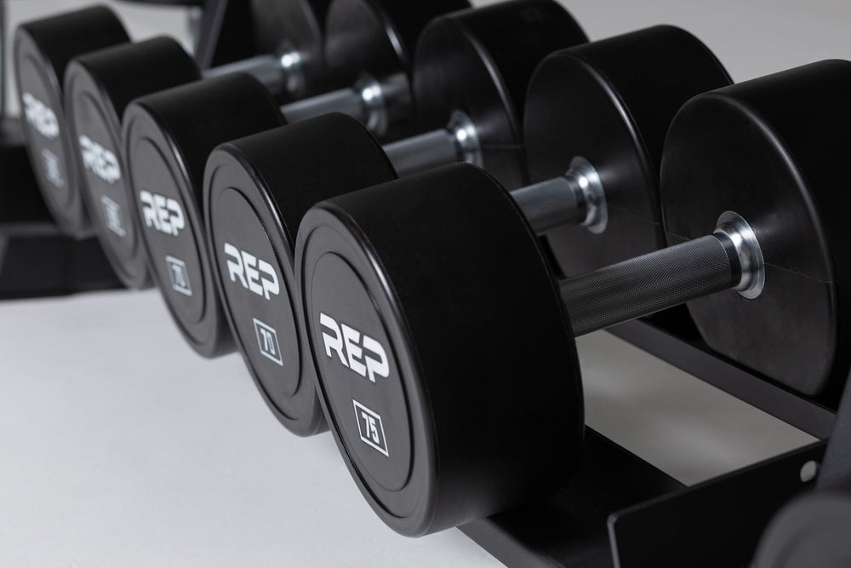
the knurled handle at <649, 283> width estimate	3.0 cm
